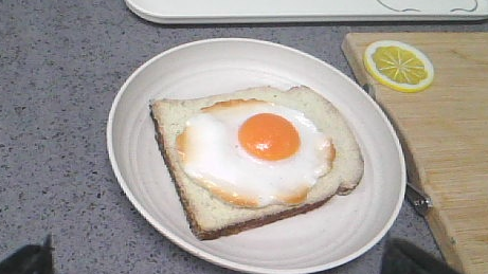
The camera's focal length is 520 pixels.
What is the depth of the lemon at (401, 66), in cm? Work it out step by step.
Actual size ≈ 5.9 cm
Edges: (364, 51), (432, 79)
Size in pixels = √((432 - 364)² + (79 - 51)²) = 74 px
Distance from the camera = focal length × actual size / size in pixels = 520 × 5.9 / 74 = 41.5 cm
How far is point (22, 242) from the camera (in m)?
0.30
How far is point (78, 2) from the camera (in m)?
0.44
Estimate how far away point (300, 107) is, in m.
0.37
